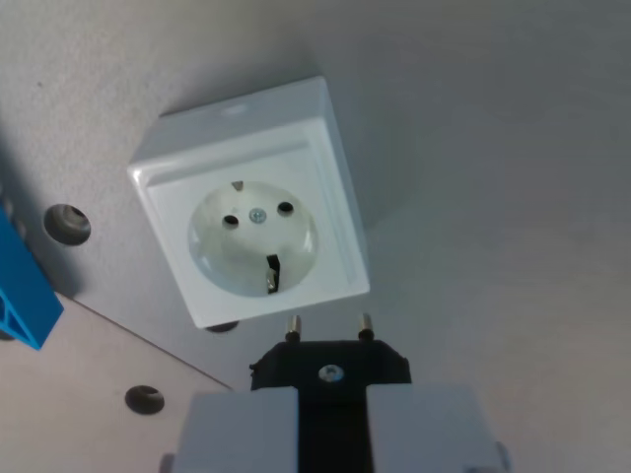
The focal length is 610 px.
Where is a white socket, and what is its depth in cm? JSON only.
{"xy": [242, 179], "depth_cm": 17.4}
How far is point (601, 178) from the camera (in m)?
0.227
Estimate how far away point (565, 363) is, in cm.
26.7
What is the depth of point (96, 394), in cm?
27.5
